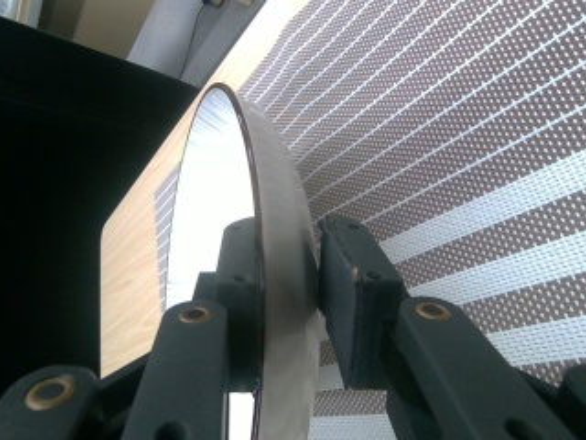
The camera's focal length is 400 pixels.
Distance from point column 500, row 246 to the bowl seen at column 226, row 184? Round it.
About 0.13 meters

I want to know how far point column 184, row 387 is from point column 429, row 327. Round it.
About 0.04 meters

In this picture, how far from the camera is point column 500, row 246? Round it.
About 0.14 meters

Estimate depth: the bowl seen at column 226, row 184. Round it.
About 0.20 meters

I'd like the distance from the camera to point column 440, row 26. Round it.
About 0.17 meters

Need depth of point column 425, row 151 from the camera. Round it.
About 0.17 meters

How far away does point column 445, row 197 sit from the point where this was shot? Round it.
About 0.16 meters

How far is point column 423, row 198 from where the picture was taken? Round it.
About 0.17 meters

